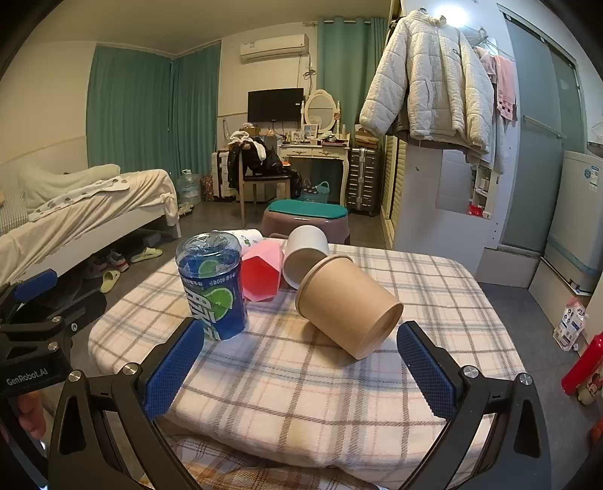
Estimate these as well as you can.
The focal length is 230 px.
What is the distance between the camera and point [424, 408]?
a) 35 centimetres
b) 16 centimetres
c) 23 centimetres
b
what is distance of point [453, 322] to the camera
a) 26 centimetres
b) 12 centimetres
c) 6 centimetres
a
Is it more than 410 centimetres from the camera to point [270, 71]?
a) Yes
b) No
b
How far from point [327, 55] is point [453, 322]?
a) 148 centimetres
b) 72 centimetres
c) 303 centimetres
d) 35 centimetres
c
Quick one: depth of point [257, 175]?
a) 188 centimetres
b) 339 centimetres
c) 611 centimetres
a
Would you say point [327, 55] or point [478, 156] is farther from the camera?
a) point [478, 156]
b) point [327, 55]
b
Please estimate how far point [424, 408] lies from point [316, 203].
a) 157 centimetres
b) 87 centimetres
b
